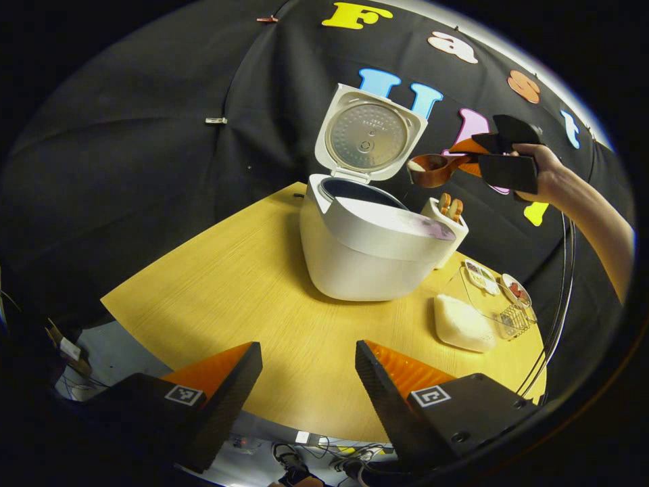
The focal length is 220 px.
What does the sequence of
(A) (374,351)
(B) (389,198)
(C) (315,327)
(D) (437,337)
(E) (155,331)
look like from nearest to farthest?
(A) (374,351) < (E) (155,331) < (C) (315,327) < (D) (437,337) < (B) (389,198)

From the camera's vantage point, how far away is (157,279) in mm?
278

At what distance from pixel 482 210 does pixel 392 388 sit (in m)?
0.93

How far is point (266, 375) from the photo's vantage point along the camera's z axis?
0.22 m

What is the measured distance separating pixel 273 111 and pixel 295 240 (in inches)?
24.77

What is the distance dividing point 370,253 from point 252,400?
0.26 m

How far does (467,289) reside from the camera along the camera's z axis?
556 millimetres

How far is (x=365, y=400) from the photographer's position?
8.48 inches

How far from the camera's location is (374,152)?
0.48 meters

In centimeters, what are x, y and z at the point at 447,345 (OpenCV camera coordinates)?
(25.4, 22.8, 33.8)

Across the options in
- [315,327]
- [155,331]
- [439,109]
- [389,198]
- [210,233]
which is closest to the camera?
[155,331]

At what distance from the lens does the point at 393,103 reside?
373 millimetres

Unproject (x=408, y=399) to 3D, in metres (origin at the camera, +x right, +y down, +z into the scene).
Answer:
(0.040, 0.078, 0.067)

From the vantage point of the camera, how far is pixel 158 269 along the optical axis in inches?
11.63

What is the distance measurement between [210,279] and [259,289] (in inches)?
3.40

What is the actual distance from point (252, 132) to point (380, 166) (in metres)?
0.56

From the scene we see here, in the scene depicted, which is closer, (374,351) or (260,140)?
(374,351)

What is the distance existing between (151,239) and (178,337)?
0.67 meters

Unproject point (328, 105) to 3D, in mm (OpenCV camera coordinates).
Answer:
(27, -593, 663)

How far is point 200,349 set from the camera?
0.21 metres

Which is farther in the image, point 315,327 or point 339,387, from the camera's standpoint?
point 315,327

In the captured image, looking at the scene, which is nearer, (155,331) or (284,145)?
(155,331)

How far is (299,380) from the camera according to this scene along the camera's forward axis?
8.83 inches
